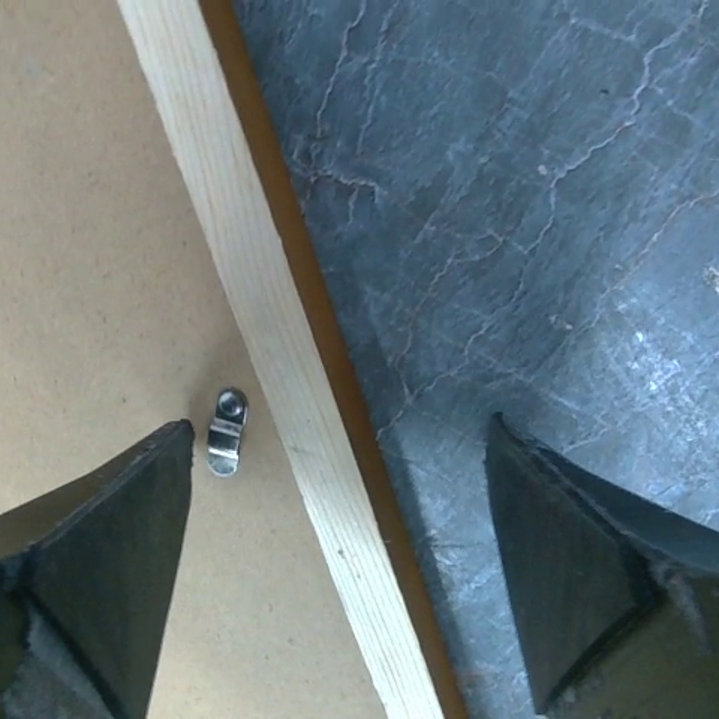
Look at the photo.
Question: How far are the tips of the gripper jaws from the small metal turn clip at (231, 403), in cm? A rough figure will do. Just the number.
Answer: 3

